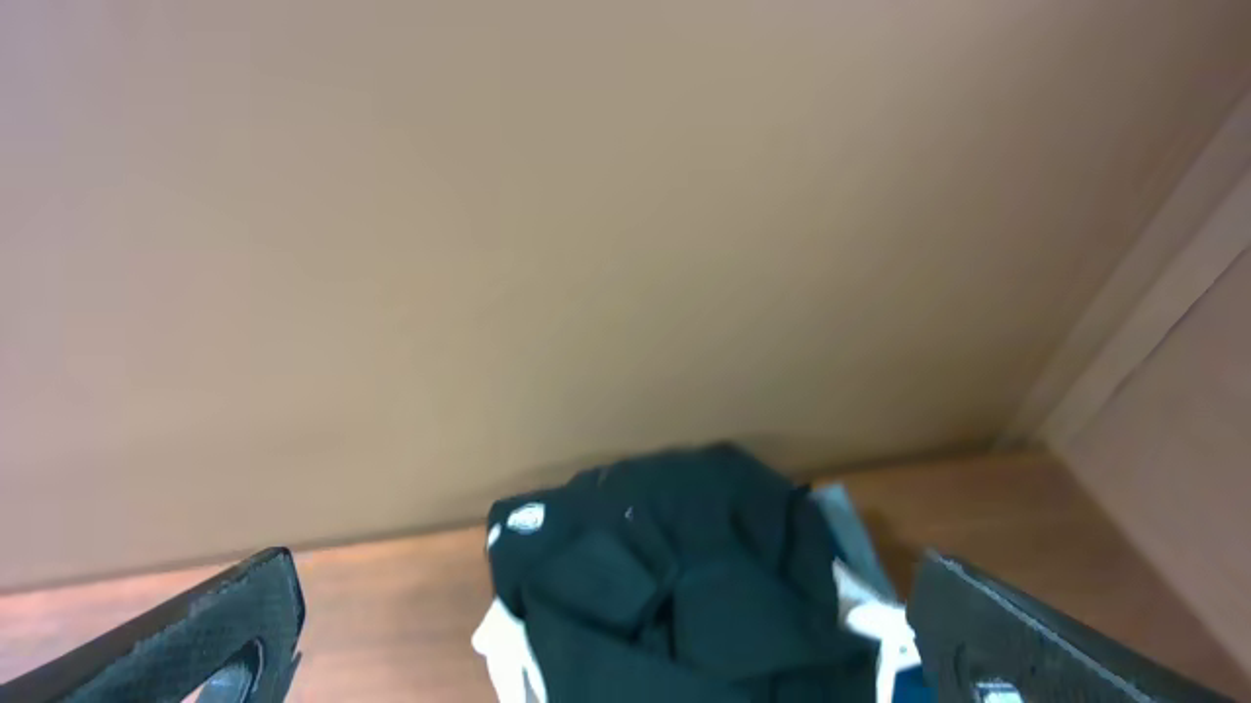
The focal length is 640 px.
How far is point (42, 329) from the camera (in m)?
0.375
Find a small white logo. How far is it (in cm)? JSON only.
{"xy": [522, 524], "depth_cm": 39.5}
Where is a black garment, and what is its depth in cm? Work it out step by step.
Position in the image: (667, 584)
Endpoints: (493, 574), (831, 574)
Apparent size = 831 - 493 = 338 px
Actual size ≈ 20.0 cm
Distance = focal length · actual size / apparent size = 640 · 20.0 / 338 = 37.9 cm
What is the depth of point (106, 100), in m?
0.294
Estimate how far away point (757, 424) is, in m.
0.540
